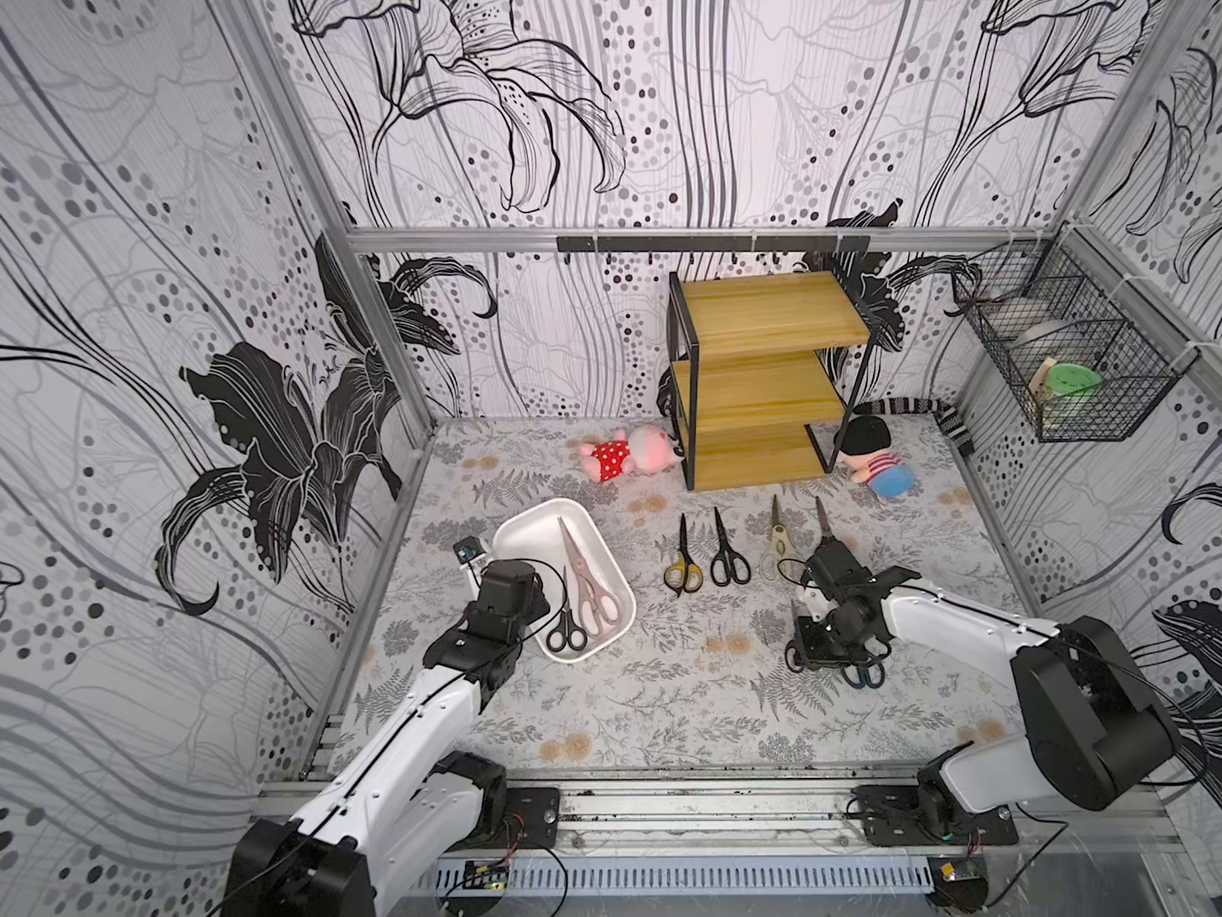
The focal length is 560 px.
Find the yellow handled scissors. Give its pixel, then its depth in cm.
(686, 576), 98.0 cm
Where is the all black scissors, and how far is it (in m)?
(728, 565), 1.003 m
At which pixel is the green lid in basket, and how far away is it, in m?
(1062, 379), 0.812 m
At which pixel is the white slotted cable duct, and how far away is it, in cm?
(582, 874), 71.9 cm
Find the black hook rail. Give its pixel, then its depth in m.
(564, 244), 0.931 m
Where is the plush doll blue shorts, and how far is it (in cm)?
(864, 442), 108.8 cm
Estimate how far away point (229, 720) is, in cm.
73.0
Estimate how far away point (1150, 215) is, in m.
0.78
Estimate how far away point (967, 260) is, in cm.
98.5
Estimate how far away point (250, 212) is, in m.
0.74
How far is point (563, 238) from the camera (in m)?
0.92
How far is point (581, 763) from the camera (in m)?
0.80
